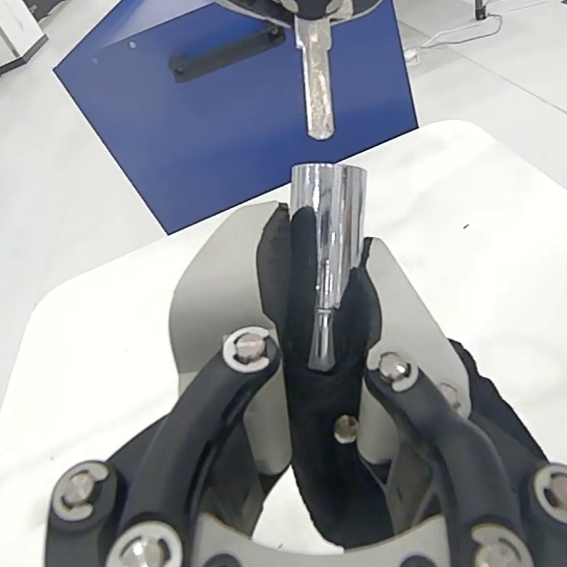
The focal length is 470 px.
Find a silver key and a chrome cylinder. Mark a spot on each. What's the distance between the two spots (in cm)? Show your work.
Silver key: pixel (318, 85), depth ~ 13.8 cm
Chrome cylinder: pixel (326, 236), depth ~ 10.8 cm
Gap in the image plane ~ 4.6 cm
Depth gap = 13.8 - 10.8 = 3.0 cm
Total distance = sqrt(gap in the image plane**2 + depth gap**2) = sqrt(4.6**2 + 3.0**2) = 5.5 cm
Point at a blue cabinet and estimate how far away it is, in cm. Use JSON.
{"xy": [190, 63], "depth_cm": 53.3}
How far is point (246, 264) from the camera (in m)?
0.097
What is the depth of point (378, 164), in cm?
57.6
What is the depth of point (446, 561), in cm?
6.0
